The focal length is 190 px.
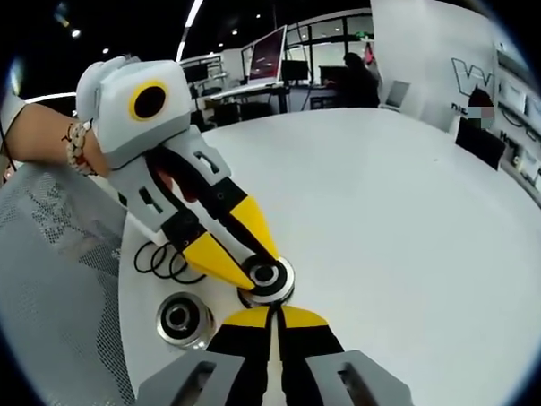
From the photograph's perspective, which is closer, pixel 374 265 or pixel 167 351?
pixel 167 351

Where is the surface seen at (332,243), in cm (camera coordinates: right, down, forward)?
(5.7, 3.7, 16.4)

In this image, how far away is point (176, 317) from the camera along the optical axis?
99 mm

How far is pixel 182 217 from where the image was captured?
0.358 feet

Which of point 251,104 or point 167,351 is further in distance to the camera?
point 251,104

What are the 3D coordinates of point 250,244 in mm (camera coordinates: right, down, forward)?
(-14, 29, 131)

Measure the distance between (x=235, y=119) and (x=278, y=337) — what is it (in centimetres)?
367.6

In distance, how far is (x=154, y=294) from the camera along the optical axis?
13.1 cm

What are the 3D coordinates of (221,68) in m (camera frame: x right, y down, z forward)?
(-1.417, -3.882, 4.321)

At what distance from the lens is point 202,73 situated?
2735 mm

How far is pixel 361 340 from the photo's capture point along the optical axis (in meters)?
0.092

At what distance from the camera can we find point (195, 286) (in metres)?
0.139

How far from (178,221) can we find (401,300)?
17.3cm

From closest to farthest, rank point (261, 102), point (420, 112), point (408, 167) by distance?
point (408, 167) → point (420, 112) → point (261, 102)

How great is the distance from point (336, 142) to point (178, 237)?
36.2 cm

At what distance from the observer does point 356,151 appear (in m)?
0.325

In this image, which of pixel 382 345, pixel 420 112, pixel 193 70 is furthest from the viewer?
pixel 193 70

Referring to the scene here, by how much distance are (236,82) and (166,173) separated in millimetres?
5799

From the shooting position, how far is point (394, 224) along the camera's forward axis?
0.173 m

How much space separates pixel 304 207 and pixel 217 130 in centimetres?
43.4

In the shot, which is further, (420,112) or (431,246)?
(420,112)

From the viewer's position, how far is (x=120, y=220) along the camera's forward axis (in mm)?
228

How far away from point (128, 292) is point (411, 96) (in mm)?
2452
